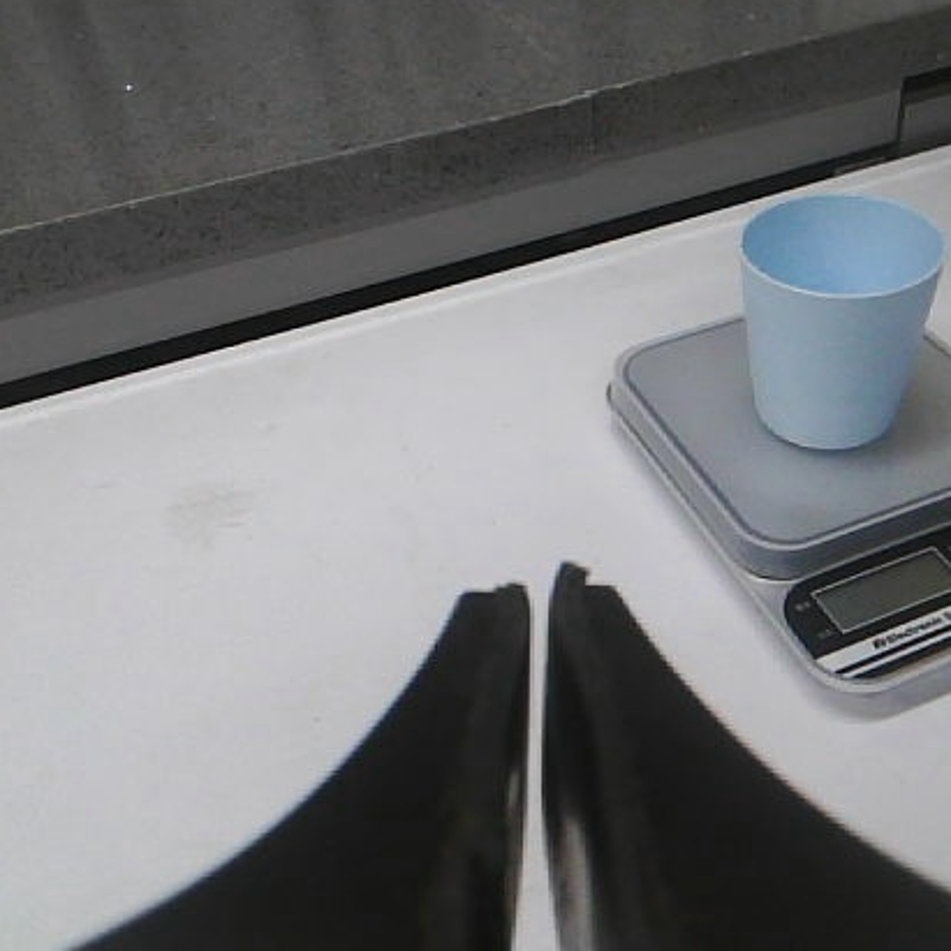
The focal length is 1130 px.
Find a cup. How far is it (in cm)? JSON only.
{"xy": [841, 271], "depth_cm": 46.3}
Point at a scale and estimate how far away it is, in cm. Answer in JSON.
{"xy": [917, 561], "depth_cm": 43.0}
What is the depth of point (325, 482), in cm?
52.5
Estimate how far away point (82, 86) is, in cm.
68.4
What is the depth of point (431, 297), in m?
0.644
